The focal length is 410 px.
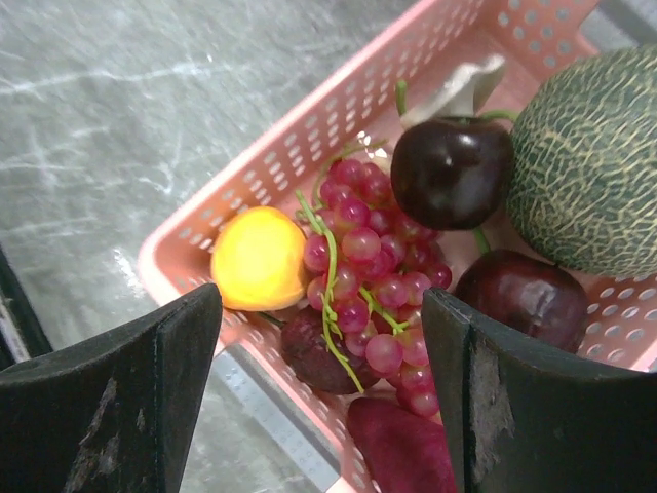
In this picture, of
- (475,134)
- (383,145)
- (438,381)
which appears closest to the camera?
(438,381)

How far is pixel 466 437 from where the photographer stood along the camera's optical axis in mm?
99

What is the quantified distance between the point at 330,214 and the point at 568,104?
0.125m

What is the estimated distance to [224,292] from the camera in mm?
217

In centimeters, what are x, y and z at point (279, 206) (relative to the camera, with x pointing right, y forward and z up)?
(-3.9, 27.9, 2.5)

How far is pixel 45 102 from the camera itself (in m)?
0.292

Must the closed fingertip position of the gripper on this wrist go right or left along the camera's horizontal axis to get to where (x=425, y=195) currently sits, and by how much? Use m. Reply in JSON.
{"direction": "right", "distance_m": 0.048}

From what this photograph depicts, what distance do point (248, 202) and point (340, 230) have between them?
64 mm

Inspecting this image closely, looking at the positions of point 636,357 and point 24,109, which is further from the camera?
point 24,109

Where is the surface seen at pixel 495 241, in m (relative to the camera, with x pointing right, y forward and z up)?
(0.110, 0.278, 0.001)

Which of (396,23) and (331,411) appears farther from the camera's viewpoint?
(331,411)

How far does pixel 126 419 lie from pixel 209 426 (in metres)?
0.205

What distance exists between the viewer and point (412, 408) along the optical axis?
0.213 metres

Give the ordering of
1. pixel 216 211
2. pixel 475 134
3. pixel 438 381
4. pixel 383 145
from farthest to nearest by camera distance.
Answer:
pixel 383 145, pixel 216 211, pixel 475 134, pixel 438 381

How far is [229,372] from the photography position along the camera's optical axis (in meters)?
0.189

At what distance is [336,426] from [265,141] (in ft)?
0.535

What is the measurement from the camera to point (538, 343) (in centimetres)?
9.1

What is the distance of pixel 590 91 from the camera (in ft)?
0.594

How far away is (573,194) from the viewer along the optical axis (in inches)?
7.22

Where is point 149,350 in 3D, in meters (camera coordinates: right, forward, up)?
(-0.042, 0.091, -0.024)

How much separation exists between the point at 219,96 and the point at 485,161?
0.199 metres

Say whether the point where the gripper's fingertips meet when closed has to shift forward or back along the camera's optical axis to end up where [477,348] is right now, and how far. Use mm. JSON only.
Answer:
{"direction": "back", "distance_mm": 58}

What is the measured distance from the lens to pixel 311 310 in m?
0.226

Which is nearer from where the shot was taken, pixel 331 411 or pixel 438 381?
pixel 438 381

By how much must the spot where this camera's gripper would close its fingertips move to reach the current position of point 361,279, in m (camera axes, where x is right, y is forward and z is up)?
(0.016, 0.060, -0.002)

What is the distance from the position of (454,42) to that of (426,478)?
27.9 cm

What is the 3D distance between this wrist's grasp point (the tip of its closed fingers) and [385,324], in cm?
7.5
